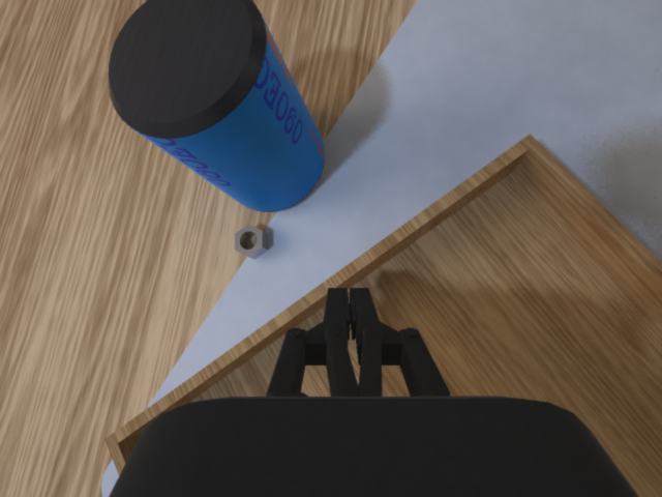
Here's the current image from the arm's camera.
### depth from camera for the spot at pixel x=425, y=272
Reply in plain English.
Roughly 21.2 cm from the viewpoint.

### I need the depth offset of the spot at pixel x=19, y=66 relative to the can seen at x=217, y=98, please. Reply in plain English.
Around 19.3 cm deeper.

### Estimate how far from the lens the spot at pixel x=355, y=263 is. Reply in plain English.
Roughly 19.5 cm.

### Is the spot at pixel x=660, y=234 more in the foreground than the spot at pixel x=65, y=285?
yep

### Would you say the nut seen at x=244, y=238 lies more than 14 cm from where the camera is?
yep

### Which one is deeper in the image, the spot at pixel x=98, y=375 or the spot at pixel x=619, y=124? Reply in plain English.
The spot at pixel x=98, y=375.

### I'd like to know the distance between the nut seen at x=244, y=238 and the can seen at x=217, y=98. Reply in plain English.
11.6 cm

